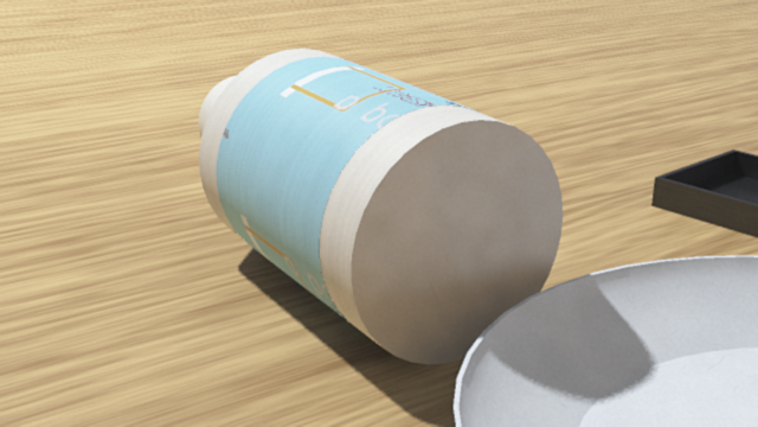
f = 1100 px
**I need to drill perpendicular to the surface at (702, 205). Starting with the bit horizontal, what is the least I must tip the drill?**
0°.

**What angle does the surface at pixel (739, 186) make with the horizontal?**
0°.

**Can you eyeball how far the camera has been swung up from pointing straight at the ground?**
70°.

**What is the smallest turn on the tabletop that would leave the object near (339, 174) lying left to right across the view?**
59°.

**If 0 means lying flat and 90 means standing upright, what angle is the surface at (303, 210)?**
79°.

